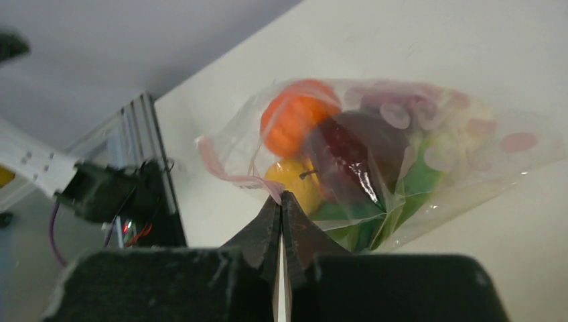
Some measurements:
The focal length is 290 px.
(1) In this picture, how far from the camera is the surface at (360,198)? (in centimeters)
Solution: 21.4cm from the camera.
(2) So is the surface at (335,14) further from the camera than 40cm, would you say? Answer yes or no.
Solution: Yes
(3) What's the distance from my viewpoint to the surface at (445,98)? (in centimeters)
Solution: 40.7cm.
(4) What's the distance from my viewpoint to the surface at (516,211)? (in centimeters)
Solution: Close to 31.2cm.
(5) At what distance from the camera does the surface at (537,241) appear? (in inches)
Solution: I'd estimate 11.5in.
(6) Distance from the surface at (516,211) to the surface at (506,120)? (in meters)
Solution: That's roughly 0.125m.
